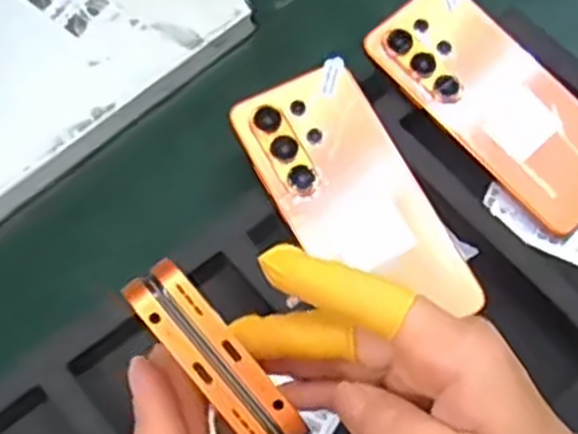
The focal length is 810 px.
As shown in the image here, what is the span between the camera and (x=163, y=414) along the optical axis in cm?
27.8

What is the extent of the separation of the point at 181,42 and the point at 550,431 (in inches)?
14.17

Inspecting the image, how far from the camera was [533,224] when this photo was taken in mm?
468

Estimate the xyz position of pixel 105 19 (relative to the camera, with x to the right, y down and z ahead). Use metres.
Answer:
(-0.115, -0.126, 0.557)

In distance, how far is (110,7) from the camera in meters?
0.56

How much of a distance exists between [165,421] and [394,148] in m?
0.25

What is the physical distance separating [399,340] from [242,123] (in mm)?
220

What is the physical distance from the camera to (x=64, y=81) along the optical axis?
533 mm

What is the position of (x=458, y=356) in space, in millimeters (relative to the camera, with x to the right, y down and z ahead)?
(59, 49, 271)

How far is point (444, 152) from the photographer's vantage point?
1.555 feet

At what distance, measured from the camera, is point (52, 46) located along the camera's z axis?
0.55 meters

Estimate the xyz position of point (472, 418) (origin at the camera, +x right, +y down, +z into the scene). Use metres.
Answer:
(0.064, 0.069, 0.267)

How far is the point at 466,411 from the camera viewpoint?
0.27 meters

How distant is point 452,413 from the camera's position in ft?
0.90

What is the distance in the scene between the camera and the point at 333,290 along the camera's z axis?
0.945 ft

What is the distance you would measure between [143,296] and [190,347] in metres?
0.02
